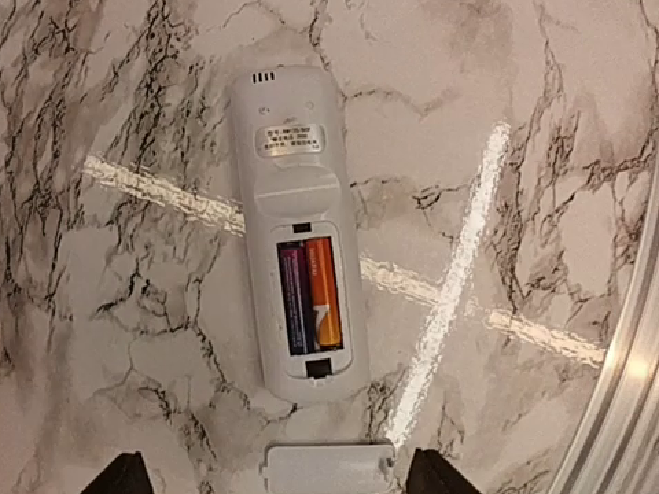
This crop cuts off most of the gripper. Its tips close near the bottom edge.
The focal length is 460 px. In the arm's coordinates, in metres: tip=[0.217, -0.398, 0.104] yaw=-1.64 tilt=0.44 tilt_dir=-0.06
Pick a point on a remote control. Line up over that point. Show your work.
Remote control: pixel (293, 207)
Going straight down, the gripper lands at: (279, 374)
Offset right in the picture ≈ 0.006 m
Offset up in the picture ≈ 0.067 m
Picture right, in the arm's axes = (cos(yaw), sin(yaw)) = (cos(-1.64), sin(-1.64)) = (-0.069, -0.998)
Picture up, in the arm's axes = (-sin(yaw), cos(yaw)) = (0.998, -0.069)
Move = offset right × picture right + offset up × picture up = 0.006 × (-0.069, -0.998) + 0.067 × (0.998, -0.069) = (0.066, -0.011) m
Target = tip + move = (0.217, -0.398) + (0.066, -0.011) = (0.283, -0.409) m
Distance to move = √(0.066² + (-0.011)²) = 0.067 m
Already lined up (within 0.02 m)? 0.067 ≥ 0.02, so no
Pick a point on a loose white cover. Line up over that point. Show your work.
Loose white cover: pixel (330, 467)
Going straight down, the gripper lands at: (279, 374)
Offset right in the picture ≈ 0.023 m
Offset up in the picture ≈ -0.051 m
Picture right, in the arm's axes = (cos(yaw), sin(yaw)) = (cos(-1.64), sin(-1.64)) = (-0.069, -0.998)
Picture up, in the arm's axes = (-sin(yaw), cos(yaw)) = (0.998, -0.069)
Move = offset right × picture right + offset up × picture up = 0.023 × (-0.069, -0.998) + (-0.051) × (0.998, -0.069) = (-0.052, -0.019) m
Target = tip + move = (0.217, -0.398) + (-0.052, -0.019) = (0.165, -0.417) m
Distance to move = √((-0.052)² + (-0.019)²) = 0.055 m
Already lined up (within 0.02 m)? 0.055 ≥ 0.02, so no
